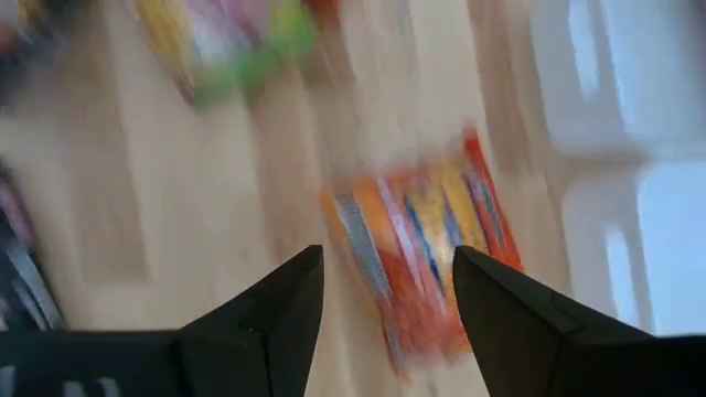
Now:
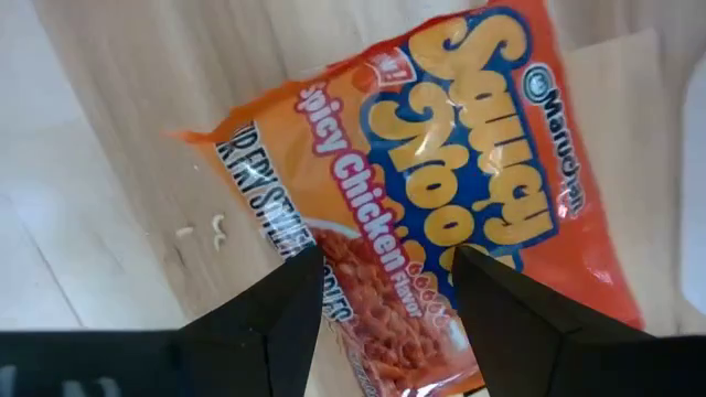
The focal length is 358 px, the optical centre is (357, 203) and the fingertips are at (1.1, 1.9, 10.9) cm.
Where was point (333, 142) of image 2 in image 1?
[392, 209]
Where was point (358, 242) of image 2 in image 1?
[399, 258]
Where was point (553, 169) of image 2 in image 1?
[489, 228]
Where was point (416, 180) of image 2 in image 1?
[429, 231]
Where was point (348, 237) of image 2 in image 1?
[394, 255]
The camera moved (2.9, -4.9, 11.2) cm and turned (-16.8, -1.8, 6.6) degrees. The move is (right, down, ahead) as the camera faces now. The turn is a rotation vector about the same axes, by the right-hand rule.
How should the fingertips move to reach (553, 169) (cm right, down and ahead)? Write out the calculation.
Same point in image 1: (489, 228)
Lens distortion: small
Without the rotation = (489, 228) rotated by (16.8, 1.8, -6.6) degrees = (502, 105)
Disparity in y = 105 - 169 = -64 px
Pixels from centre = 105 - 203 = -98 px
Depth = (focal length * move down - pixels from centre * move ahead) / disparity = (358 * (-4.9) - (-98) * 11.2) / (-64) = (-1754.2 - (-1097.6)) / (-64) = -656.6 / (-64) = 10.3 cm
Right of the camera = (x - centre x) * depth / focal length = (553 - 357) * 10.3 / 358 = 5.6 cm
Down from the camera = (y - centre y) * depth / focal length = (169 - 203) * 10.3 / 358 = -1.0 cm
From the fingertips = (right, down, depth) - fingertips = (5.6, -1.0, 10.3) - (1.1, 1.9, 10.9) = (4.5, -2.9, -0.6) cm
Between the fingers? no
